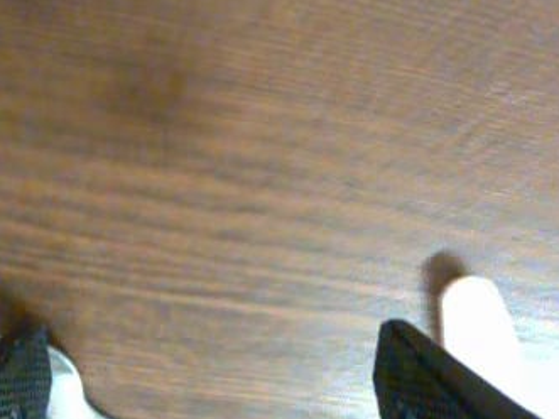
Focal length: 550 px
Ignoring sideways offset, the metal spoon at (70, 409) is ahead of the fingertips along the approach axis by 2.3 centimeters.
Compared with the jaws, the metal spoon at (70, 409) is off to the left.
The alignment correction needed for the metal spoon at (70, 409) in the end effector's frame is 3.5 centimeters to the left and 4.4 centimeters down.
